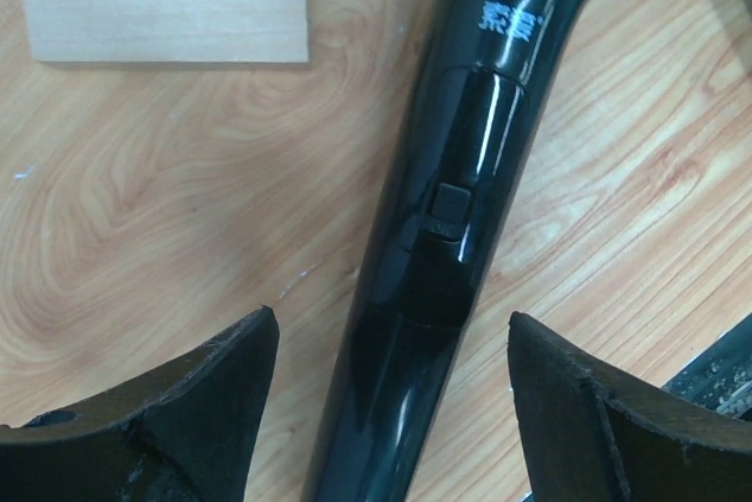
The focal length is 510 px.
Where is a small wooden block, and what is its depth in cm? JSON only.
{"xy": [103, 18], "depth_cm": 13.8}
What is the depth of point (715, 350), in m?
0.192
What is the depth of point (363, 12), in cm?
15.4
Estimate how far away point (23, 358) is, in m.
0.167
